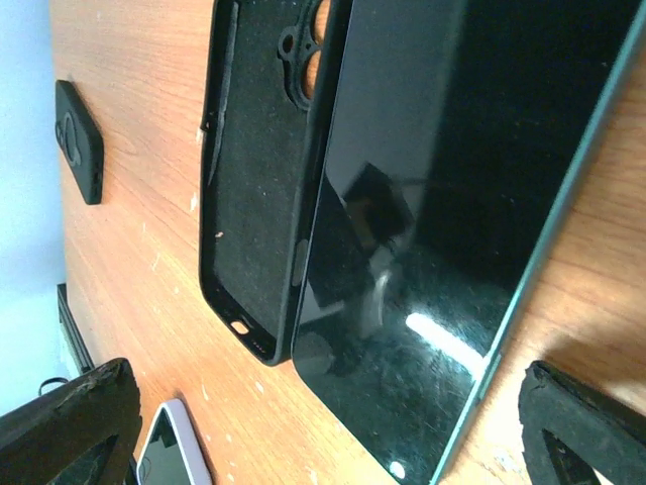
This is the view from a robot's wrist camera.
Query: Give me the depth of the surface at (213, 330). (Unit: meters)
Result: The camera is 0.229 m from the surface at (213, 330).
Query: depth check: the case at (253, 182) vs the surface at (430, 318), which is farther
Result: The more distant is the case at (253, 182).
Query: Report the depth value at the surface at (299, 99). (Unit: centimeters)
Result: 14.1 cm.
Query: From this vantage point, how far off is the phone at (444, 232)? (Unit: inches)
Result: Approximately 3.9 in.
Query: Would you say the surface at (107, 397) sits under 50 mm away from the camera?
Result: No.
